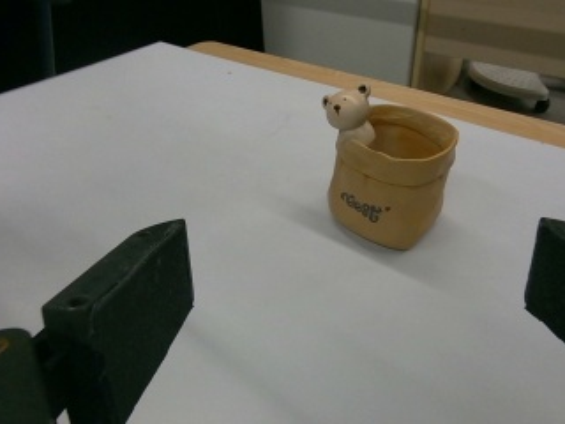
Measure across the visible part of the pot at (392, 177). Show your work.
Actual size ≈ 9.5 cm
Opposite edges: (349, 228), (402, 106)
Size in the image = √((402 - 349)² + (228 - 106)²) = 133 px
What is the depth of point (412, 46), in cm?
144.4
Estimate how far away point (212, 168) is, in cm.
35.5
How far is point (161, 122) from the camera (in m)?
0.428
